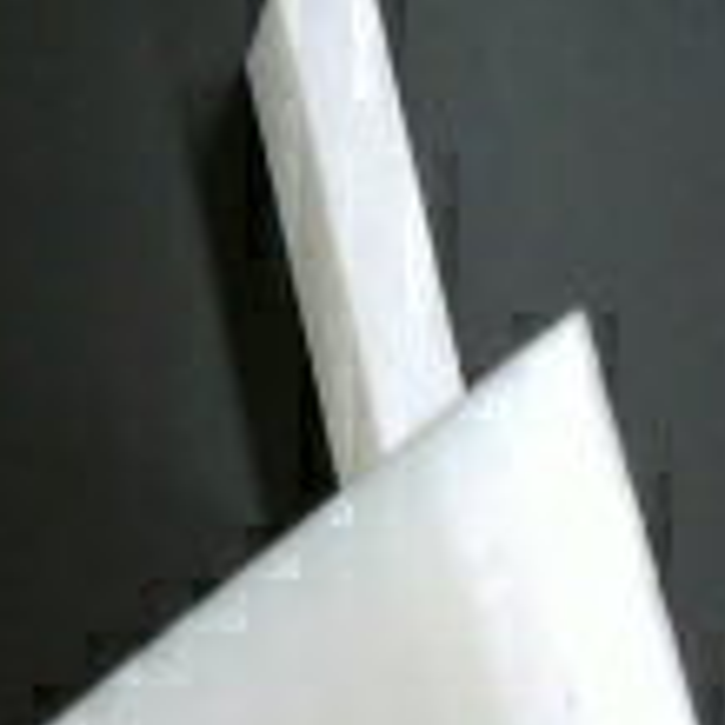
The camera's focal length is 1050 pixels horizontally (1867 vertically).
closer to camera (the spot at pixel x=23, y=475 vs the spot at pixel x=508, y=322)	The spot at pixel x=23, y=475
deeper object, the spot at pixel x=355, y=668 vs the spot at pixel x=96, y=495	The spot at pixel x=96, y=495
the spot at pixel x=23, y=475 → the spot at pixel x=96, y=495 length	1.6 centimeters
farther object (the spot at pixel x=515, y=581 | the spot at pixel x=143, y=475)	The spot at pixel x=143, y=475
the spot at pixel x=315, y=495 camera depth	24.3 centimeters
